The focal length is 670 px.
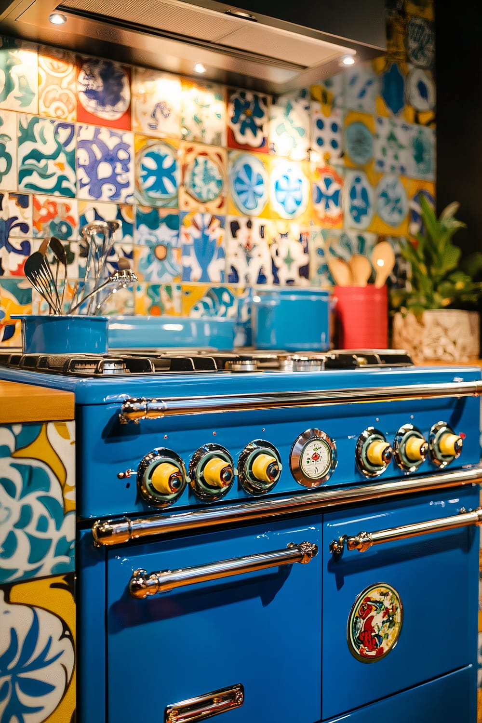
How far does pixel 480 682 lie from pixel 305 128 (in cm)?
146

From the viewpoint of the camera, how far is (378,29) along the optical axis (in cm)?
157

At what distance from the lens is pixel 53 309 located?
123 centimetres

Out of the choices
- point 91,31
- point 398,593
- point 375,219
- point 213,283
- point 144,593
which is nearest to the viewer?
point 144,593

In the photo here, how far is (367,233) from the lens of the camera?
2.03 meters

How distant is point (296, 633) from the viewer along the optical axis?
1043mm

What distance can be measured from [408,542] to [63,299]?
0.81 meters

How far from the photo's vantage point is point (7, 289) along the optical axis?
143 centimetres

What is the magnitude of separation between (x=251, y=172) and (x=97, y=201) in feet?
1.51

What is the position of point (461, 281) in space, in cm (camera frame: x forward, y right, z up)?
(189, 62, 23)

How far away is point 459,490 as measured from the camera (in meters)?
1.31

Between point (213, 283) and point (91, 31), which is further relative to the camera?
point (213, 283)

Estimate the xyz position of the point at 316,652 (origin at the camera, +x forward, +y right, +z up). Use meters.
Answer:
(1.07, 0.12, -0.46)

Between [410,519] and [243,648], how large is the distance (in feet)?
1.29

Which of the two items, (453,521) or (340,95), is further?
(340,95)

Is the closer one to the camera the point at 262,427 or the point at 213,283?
the point at 262,427

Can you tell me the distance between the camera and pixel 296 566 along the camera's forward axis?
1045 mm

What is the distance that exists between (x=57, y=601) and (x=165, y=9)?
3.66 ft

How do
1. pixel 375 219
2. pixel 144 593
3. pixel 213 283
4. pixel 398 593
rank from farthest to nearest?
pixel 375 219 → pixel 213 283 → pixel 398 593 → pixel 144 593

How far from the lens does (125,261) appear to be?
1531mm

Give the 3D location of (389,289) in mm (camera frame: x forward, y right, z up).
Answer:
(2057, 453, 219)

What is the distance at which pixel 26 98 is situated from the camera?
1.45 m

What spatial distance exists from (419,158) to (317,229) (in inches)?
20.1
